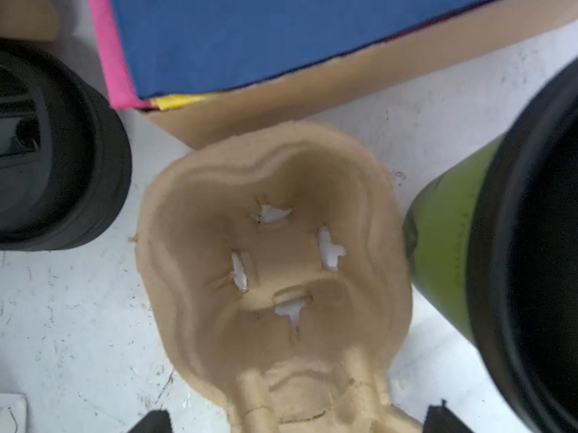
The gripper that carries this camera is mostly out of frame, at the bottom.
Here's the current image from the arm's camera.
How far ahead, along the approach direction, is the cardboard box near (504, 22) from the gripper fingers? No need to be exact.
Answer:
9 cm
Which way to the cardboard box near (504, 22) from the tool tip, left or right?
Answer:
right
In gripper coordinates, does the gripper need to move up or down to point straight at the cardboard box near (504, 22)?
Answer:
up
